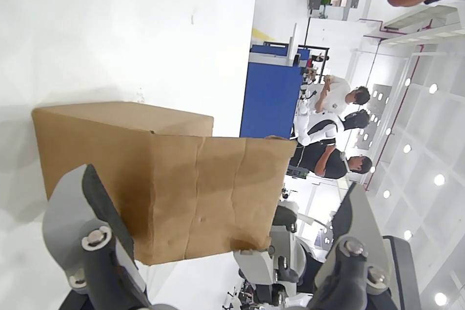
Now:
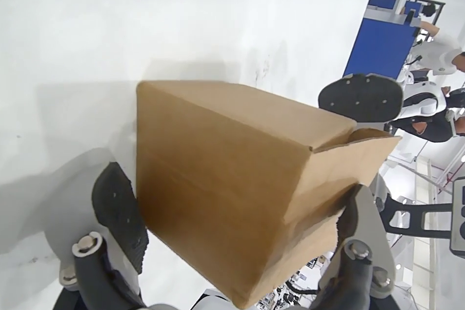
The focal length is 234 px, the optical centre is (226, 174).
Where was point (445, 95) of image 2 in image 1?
[341, 120]
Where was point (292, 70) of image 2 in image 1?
[175, 102]
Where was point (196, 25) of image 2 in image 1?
[35, 60]
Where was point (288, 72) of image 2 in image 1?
[170, 104]
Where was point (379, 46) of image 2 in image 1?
[276, 85]
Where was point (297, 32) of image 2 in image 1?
[170, 70]
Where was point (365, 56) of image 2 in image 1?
[267, 93]
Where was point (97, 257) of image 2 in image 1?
on the gripper
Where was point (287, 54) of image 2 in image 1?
[164, 89]
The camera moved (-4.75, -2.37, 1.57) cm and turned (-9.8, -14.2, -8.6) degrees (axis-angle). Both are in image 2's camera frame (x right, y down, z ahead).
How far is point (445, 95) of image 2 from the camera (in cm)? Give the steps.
Match in image 1: (341, 120)
Lens distortion: too large to triangulate
Depth by eye ≈ 184.6 cm
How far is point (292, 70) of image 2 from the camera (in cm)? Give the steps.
Match in image 1: (175, 102)
Lens distortion: small
Corrected for the turn = (175, 102) rotated by (9.8, 14.2, 8.6) degrees = (247, 54)
Disparity in x = 247 − 292 = -45 px
Pixels from centre = 247 − 226 = 21 px
Depth = (focal length × move right − pixels from centre × move ahead) / disparity = (234 × (-4.75) − 21 × 1.57) / (-45) = (-1111.5 − 32.97) / (-45) = -1144.47 / (-45) = 25.4 cm
